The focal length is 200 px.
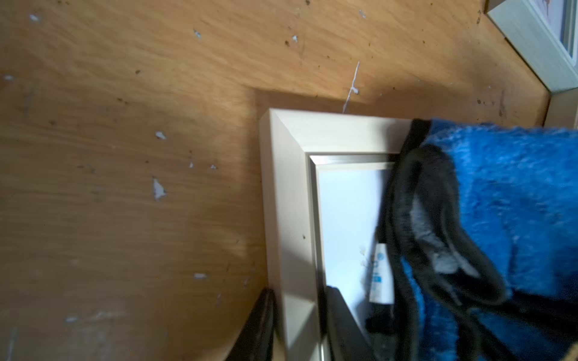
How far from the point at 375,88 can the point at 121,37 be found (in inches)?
5.06

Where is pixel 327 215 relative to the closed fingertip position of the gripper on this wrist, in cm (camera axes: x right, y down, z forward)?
(1.6, -3.5, 0.5)

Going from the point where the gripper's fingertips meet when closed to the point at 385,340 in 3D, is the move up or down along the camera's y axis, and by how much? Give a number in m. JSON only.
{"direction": "down", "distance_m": 0.022}

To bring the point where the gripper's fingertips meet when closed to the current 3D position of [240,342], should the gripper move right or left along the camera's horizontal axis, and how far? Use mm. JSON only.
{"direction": "left", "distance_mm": 17}

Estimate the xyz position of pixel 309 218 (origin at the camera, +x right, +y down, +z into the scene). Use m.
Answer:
(0.007, 0.015, 0.086)

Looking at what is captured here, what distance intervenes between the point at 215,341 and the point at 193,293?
2.4 cm

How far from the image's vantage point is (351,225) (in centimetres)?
10.5

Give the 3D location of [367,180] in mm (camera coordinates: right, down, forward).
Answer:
(39, -1, 108)

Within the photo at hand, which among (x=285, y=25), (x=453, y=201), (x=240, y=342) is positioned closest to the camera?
(x=240, y=342)

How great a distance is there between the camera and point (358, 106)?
0.123 meters

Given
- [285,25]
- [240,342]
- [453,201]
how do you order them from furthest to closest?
[285,25], [453,201], [240,342]

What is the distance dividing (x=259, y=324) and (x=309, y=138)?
69 mm

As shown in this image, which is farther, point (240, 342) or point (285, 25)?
point (285, 25)

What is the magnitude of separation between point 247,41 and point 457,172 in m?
0.109

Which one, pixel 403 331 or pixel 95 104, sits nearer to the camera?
pixel 95 104

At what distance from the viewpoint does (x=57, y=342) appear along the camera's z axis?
0.070m

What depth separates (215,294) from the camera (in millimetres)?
90

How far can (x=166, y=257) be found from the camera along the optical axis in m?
0.083

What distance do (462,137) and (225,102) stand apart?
4.03 inches

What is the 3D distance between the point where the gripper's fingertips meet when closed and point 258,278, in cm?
1.9

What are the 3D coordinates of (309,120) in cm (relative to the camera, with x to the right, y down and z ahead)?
(0.7, -2.5, 9.0)

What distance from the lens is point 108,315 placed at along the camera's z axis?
2.96 inches

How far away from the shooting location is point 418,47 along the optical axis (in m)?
0.145

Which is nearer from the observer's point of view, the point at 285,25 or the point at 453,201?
the point at 453,201

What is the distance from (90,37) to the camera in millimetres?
75

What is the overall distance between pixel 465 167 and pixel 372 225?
0.155 ft

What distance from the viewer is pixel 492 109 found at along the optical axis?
7.13 inches
